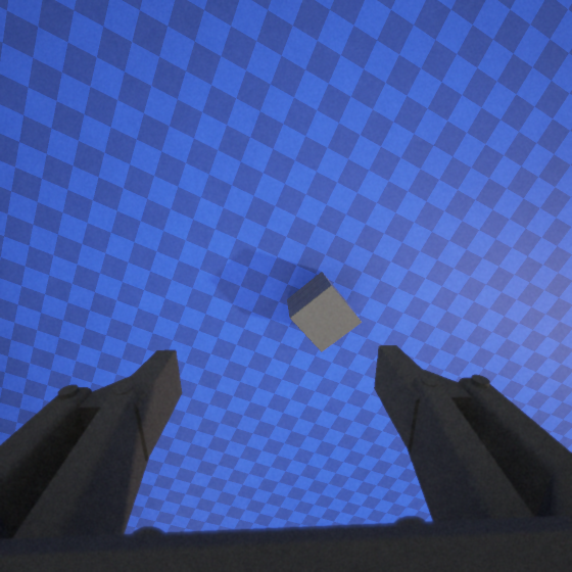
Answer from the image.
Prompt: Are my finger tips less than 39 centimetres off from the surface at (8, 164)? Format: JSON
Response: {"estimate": true}

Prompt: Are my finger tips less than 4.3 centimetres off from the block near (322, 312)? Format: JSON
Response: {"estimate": false}

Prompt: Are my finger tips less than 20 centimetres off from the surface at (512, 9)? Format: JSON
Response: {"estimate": false}

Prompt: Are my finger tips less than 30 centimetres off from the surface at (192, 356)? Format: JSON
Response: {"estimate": true}

